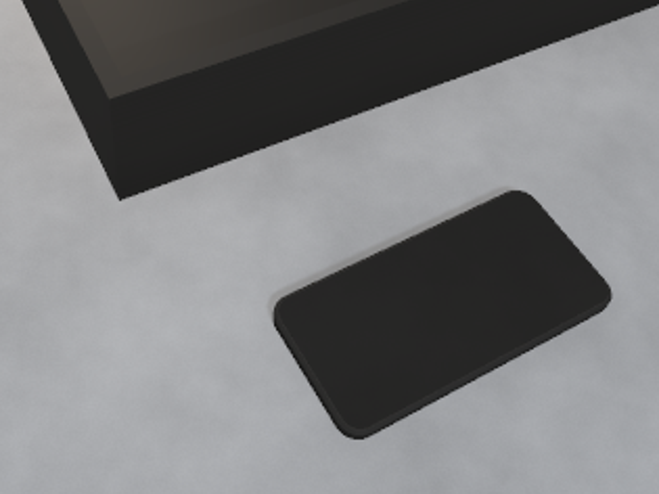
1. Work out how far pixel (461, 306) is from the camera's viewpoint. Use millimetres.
415 mm.
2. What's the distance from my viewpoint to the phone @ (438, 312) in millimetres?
412 mm.
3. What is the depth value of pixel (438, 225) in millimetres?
437 mm.
